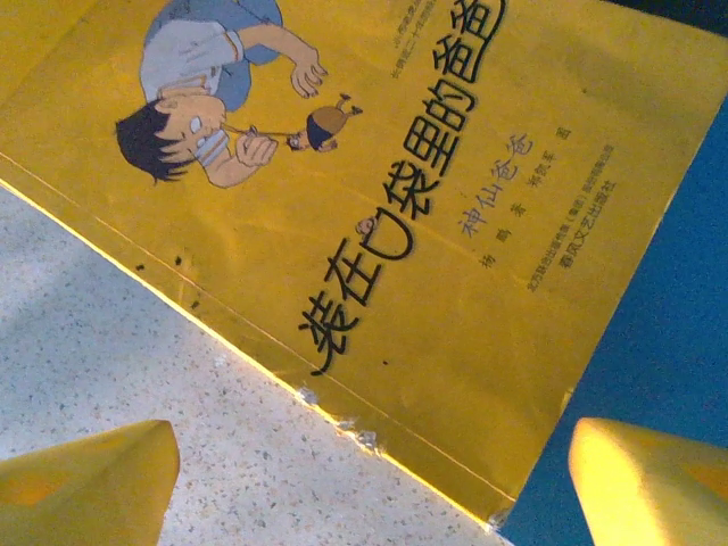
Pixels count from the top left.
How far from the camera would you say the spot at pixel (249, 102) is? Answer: 145 millimeters
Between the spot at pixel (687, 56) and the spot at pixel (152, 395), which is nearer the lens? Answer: The spot at pixel (687, 56)
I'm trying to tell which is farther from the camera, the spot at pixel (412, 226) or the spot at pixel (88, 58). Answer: The spot at pixel (88, 58)
